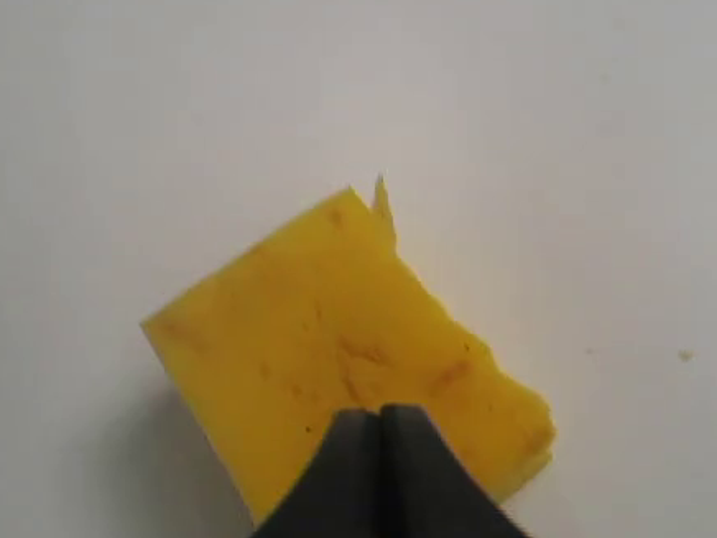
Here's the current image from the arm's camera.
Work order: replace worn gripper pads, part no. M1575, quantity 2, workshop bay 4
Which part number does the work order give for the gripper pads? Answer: Part no. M1575
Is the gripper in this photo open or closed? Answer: The gripper looks closed, with its two dark tips together.
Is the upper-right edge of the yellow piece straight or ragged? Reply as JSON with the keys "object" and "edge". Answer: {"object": "yellow piece", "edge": "ragged"}
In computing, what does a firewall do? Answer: A firewall monitors network traffic and blocks or allows it according to set rules.
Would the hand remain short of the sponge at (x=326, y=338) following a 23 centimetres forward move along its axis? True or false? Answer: False
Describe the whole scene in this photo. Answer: A yellow, roughly square piece with brownish marks lies on a plain pale surface. The dark tips of a gripper reach in from the bottom edge and overlap it. A few small specks are on the surface to the right.
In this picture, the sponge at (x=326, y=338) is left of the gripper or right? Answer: It's left for the sponge at (x=326, y=338).
